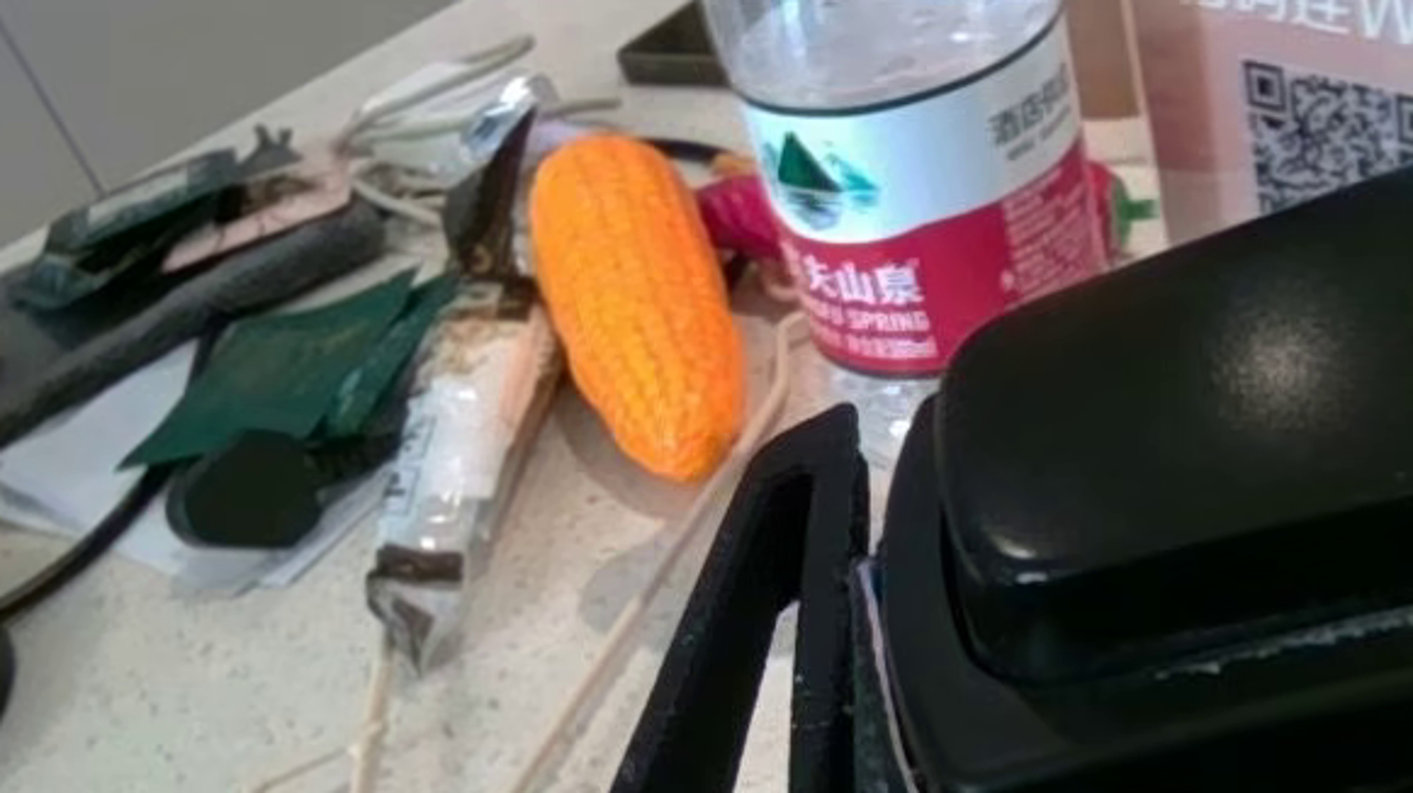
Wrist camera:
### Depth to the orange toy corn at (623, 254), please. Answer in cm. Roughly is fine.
42 cm

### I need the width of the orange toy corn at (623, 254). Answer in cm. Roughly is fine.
4 cm

